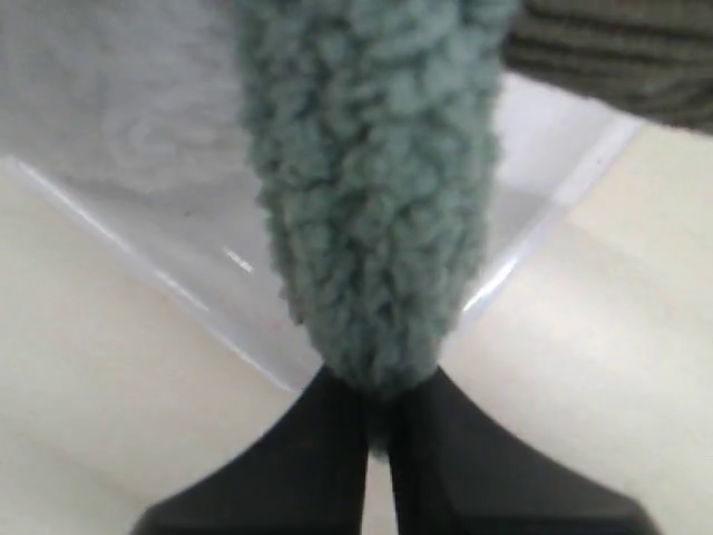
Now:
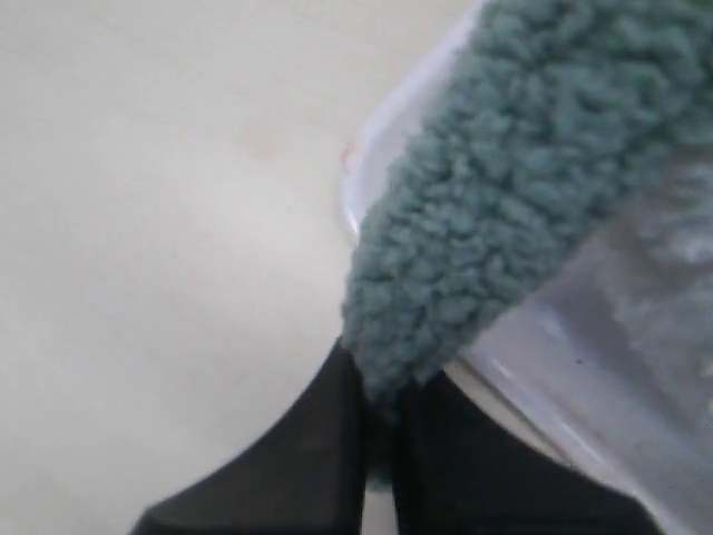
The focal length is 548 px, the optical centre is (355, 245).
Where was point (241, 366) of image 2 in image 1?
out of view
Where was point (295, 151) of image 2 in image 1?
out of view
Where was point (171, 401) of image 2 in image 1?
out of view
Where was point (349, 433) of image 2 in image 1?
on the gripper
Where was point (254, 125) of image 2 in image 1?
out of view
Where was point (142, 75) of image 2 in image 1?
out of view
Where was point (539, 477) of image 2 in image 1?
on the gripper
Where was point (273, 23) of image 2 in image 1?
out of view
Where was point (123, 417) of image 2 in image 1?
out of view
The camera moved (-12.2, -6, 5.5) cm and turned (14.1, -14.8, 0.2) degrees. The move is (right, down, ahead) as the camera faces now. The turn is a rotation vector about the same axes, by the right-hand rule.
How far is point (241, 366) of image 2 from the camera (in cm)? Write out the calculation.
Same point in image 1: out of view, so can't triangulate
Estimated depth ≈ 16.5 cm
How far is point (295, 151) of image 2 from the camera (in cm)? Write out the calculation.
Same point in image 1: out of view, so can't triangulate
Estimated depth ≈ 18.0 cm
